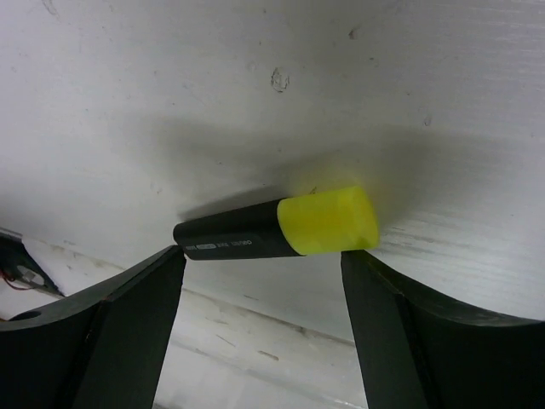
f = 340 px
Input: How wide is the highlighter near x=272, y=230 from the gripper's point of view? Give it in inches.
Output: 1.0 in.
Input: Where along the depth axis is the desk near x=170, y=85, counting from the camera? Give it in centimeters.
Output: 12.2 cm.
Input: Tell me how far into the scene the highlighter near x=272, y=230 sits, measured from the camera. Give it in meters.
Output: 0.135 m.
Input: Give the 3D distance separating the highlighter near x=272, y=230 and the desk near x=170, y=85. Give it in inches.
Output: 2.6 in.
